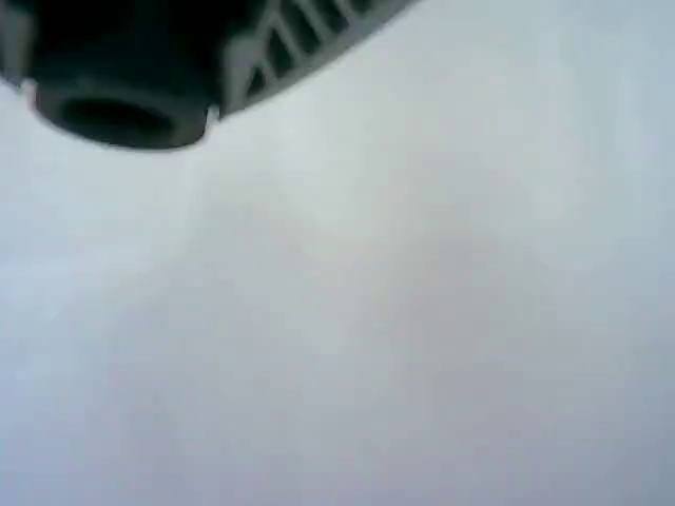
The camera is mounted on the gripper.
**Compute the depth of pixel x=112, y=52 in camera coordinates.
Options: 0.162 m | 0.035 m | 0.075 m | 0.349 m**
0.075 m

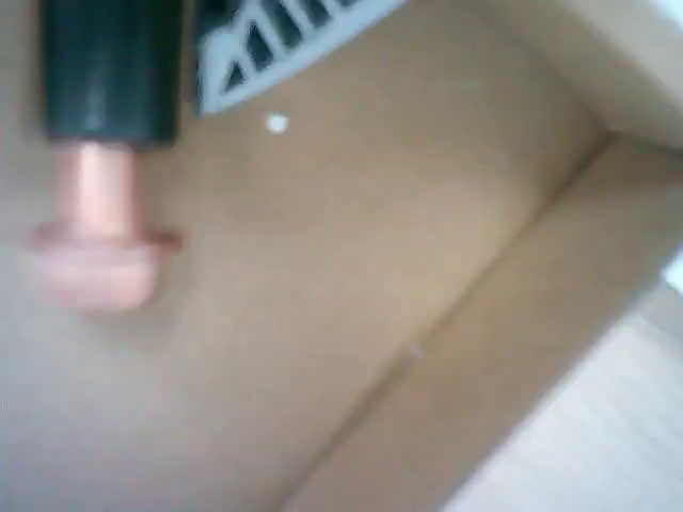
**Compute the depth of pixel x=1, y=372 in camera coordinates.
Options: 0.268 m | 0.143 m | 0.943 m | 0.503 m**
0.143 m

